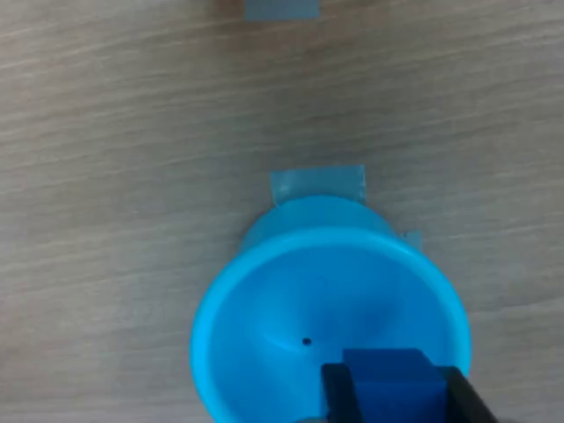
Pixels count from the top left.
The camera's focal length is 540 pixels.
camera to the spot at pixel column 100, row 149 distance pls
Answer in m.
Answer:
Around 0.249 m
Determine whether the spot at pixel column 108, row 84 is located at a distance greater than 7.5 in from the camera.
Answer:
Yep
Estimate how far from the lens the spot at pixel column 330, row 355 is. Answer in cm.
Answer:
Around 26.4 cm
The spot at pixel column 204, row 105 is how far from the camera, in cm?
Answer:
Around 24.2 cm
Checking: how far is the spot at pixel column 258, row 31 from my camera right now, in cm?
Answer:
Around 23.2 cm
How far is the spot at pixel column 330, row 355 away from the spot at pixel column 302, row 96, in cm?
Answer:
Around 12.5 cm
